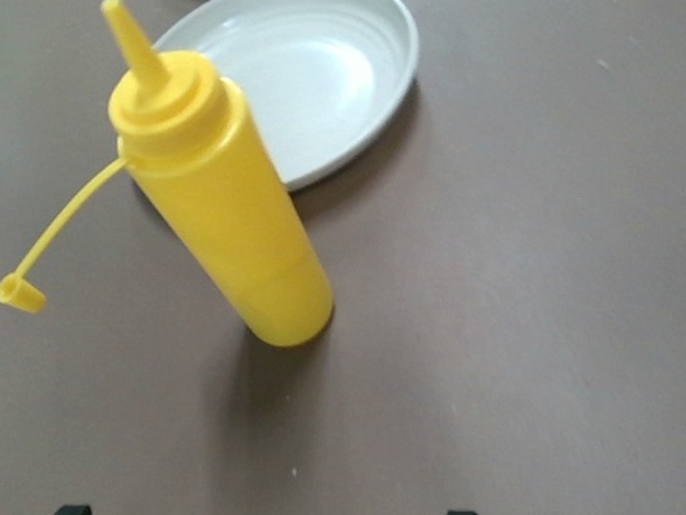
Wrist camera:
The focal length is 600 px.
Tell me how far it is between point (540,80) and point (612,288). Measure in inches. 5.7
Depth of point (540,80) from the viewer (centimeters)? 36.7
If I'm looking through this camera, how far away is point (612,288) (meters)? 0.286
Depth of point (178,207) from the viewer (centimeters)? 21.1
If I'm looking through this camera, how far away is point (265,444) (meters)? 0.280
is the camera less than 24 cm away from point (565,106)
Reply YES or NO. NO
